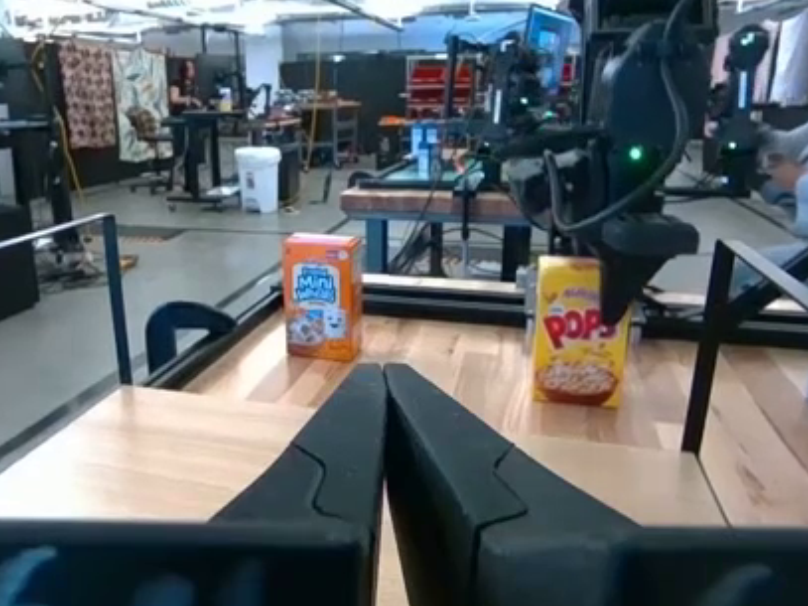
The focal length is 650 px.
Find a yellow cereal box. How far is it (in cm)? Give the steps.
Position in the image: (578, 346)
Edge pixels: (537, 329), (628, 333)
Span in pixels = sqrt((628 - 537)**2 + (333 - 329)**2) = 91 px
Actual span ~ 7.2 cm
Distance from the camera = focal length * actual span / span in pixels = 650 * 7.2 / 91 = 51.4 cm
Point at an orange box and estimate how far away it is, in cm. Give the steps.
Position in the image: (322, 269)
Edge pixels: (322, 235), (322, 358)
Span in pixels = 358 - 235 = 123 px
Actual span ~ 12.8 cm
Distance from the camera = focal length * actual span / span in pixels = 650 * 12.8 / 123 = 67.6 cm
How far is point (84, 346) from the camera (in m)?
3.092
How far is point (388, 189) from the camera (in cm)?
189.2
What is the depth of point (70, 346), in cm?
309.4
